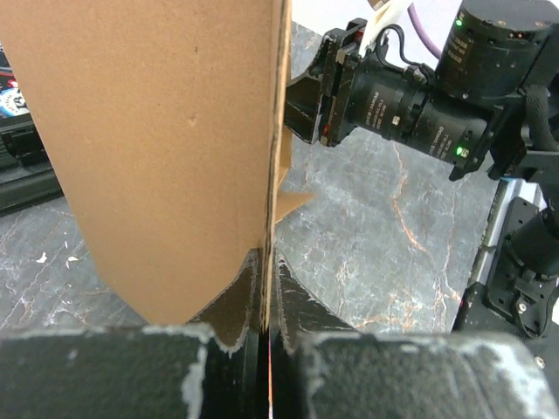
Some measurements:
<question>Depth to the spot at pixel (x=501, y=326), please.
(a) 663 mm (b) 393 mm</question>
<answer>b</answer>
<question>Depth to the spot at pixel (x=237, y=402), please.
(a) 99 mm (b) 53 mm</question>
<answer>b</answer>
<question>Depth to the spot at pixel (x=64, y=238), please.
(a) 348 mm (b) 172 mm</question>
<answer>a</answer>
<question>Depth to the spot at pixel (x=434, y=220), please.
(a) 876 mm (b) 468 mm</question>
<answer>b</answer>
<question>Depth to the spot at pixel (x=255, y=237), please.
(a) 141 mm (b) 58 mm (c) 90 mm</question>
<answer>a</answer>
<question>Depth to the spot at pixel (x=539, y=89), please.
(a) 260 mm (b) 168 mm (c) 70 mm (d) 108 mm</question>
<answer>a</answer>
